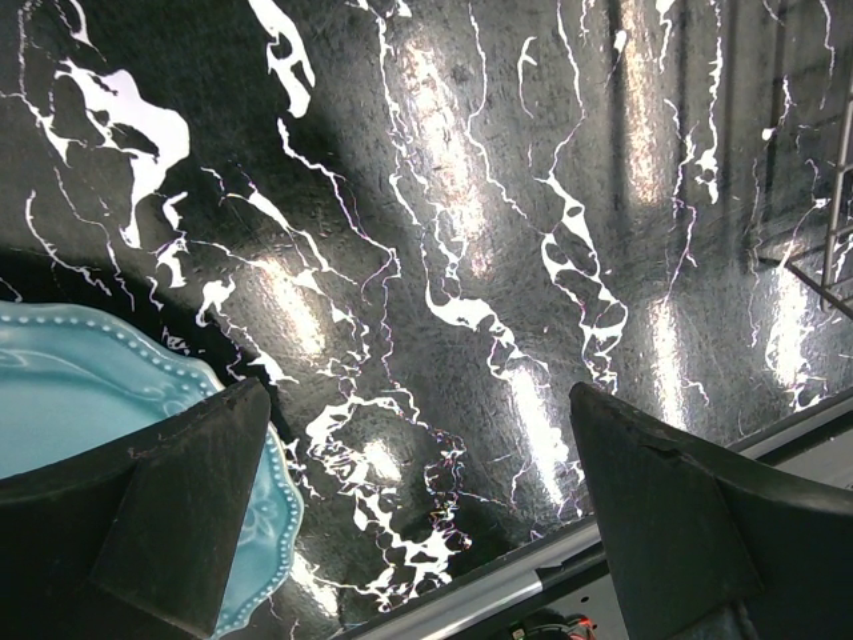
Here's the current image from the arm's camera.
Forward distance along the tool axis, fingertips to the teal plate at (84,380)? approx. 24 mm
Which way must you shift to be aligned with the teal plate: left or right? left
